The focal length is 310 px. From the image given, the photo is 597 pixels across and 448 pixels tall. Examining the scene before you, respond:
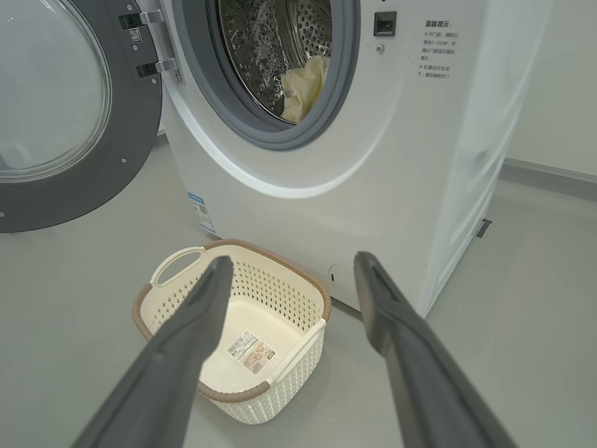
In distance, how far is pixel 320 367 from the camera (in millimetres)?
488

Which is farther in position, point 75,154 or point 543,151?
point 543,151

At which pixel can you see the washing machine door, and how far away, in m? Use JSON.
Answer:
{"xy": [10, 117], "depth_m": 0.385}

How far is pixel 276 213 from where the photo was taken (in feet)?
1.779

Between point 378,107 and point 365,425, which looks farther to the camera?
point 365,425

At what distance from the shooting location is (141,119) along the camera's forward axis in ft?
1.658

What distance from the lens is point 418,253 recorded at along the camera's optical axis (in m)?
0.390

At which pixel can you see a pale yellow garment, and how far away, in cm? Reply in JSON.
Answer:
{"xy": [305, 83], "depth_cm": 50.4}

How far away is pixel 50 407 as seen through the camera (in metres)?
0.468

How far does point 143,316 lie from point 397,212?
1.281 ft

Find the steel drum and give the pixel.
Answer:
(270, 43)

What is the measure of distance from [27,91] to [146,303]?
0.333m

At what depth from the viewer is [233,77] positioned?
1.713 feet

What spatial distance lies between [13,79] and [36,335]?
1.594ft

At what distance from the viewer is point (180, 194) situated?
0.999 meters

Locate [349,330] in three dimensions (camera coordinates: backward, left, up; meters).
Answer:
(-0.543, -0.090, -0.187)

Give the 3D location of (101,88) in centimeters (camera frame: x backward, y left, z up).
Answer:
(-44.7, 29.5, 20.3)

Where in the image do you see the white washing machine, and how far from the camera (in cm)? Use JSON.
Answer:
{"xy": [395, 162], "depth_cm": 34.1}

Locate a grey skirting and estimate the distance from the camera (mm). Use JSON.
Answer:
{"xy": [594, 186], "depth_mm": 772}

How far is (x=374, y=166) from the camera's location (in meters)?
0.361

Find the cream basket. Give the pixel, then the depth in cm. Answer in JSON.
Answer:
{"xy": [296, 299], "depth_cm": 51.4}

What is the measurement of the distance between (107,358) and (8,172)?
0.341 meters
